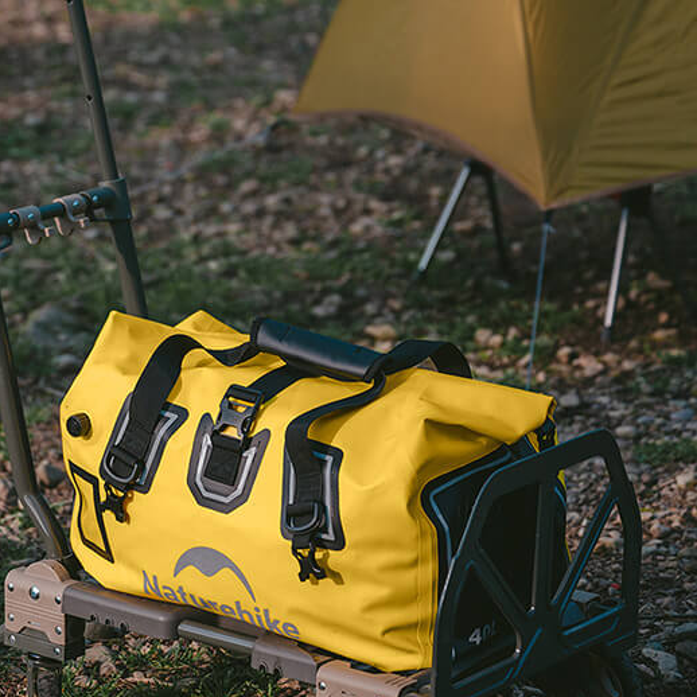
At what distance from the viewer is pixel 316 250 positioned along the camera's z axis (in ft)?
25.7

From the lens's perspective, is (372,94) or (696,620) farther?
(372,94)

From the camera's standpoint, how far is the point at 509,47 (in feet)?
20.8

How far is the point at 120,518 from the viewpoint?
11.5 feet

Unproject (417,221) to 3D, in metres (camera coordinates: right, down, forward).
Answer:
(0.40, -0.73, 8.15)

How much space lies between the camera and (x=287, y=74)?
1060cm

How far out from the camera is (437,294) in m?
7.21

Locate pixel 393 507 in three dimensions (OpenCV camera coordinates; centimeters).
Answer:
(10, 34, 304)

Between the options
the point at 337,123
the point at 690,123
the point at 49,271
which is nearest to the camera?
the point at 690,123

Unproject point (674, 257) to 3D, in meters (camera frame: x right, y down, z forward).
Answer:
(1.67, -0.47, 7.32)

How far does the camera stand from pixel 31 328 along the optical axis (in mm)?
6810

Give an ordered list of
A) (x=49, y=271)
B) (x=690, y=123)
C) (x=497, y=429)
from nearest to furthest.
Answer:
(x=497, y=429) < (x=690, y=123) < (x=49, y=271)

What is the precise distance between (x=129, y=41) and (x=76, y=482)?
8285 millimetres

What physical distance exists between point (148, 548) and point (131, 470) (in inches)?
7.9

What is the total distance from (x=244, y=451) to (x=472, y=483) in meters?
0.54

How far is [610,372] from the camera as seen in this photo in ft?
20.7

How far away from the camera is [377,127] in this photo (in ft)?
31.7

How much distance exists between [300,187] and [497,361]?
2.64 meters

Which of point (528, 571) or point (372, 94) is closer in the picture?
point (528, 571)

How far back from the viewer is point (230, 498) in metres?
3.29

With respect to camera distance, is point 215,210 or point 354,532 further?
point 215,210

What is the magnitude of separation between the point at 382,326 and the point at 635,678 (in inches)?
136

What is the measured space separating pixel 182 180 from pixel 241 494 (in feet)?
19.3
